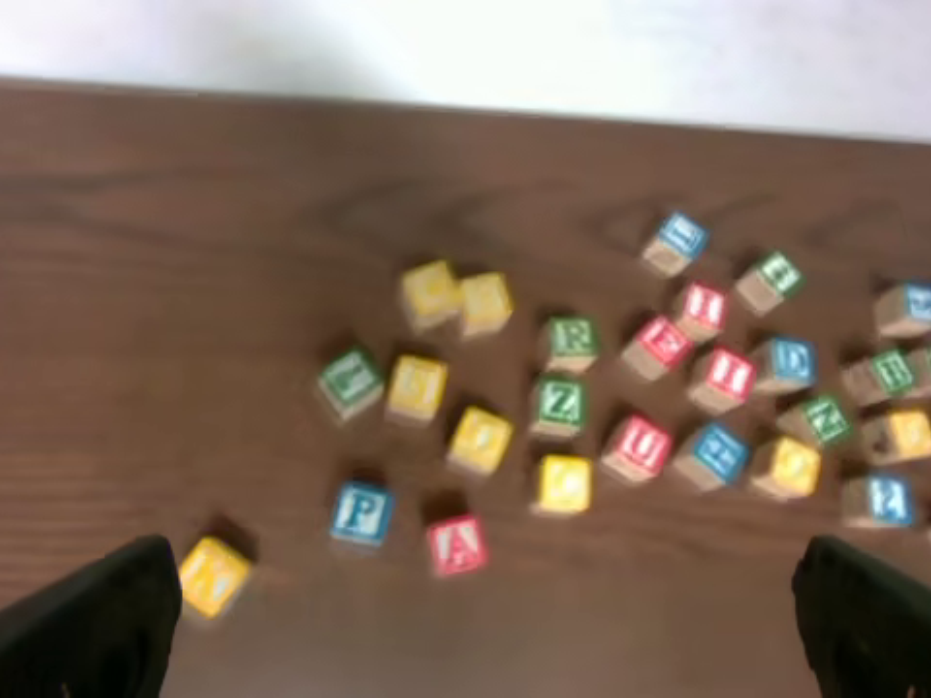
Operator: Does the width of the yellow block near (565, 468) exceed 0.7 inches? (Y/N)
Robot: Y
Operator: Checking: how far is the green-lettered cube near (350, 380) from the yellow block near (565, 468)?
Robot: 6 inches
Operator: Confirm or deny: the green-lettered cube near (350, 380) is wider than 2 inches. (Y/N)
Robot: N
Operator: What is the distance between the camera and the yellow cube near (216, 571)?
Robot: 13 inches
